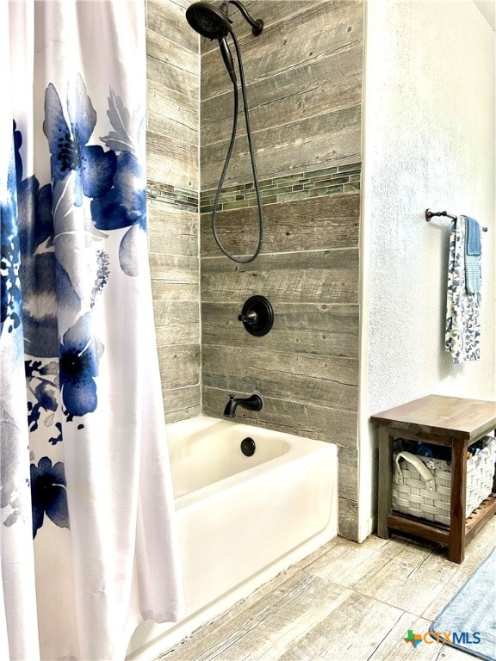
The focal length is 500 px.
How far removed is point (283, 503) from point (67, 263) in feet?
3.63

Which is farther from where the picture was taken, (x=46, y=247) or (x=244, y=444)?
(x=244, y=444)

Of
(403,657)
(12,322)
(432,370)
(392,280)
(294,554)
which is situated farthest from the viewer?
(432,370)

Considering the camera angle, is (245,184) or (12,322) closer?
(12,322)

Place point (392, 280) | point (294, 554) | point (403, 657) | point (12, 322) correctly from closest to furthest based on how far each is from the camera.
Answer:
1. point (12, 322)
2. point (403, 657)
3. point (294, 554)
4. point (392, 280)

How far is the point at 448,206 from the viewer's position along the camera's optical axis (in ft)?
8.32

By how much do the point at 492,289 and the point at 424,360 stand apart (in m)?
1.21

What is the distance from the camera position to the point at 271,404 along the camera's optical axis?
2113 millimetres

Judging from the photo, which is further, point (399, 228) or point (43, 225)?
point (399, 228)

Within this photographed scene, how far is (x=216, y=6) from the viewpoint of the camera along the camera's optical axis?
1880 mm

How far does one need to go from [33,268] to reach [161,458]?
0.47m

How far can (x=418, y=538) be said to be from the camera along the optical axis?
74.4 inches

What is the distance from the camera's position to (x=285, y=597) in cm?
154

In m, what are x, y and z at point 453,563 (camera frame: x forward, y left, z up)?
(1.75, -0.72, -0.81)

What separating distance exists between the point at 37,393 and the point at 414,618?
1226 mm

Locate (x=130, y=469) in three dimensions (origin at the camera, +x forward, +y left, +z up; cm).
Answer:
(102, 24, -28)

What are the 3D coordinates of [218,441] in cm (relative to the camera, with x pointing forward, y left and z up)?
(217, 13, -48)

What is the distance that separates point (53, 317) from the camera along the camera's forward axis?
985mm

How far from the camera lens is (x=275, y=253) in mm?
2064

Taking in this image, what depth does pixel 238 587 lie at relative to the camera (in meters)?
1.52

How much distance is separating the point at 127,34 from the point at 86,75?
0.12m

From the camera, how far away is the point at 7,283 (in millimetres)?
838

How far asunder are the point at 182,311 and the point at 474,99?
2.00 meters
